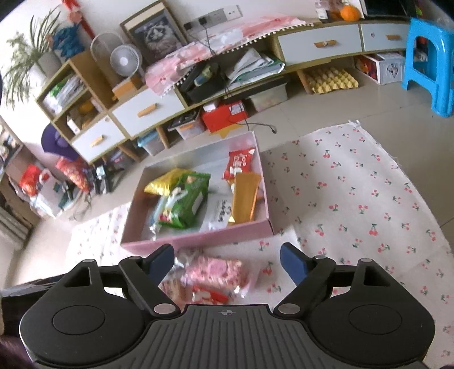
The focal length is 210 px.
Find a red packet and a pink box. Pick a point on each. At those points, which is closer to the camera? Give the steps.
Red packet: pixel (240, 159), depth ≈ 36.8 cm
Pink box: pixel (210, 158), depth ≈ 42.1 cm
Compare the depths: 36.8 < 42.1
Closer: red packet
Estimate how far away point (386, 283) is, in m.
0.062
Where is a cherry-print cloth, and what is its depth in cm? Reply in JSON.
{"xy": [341, 200], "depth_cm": 27.1}
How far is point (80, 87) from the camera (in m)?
0.791
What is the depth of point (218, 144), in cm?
39.6
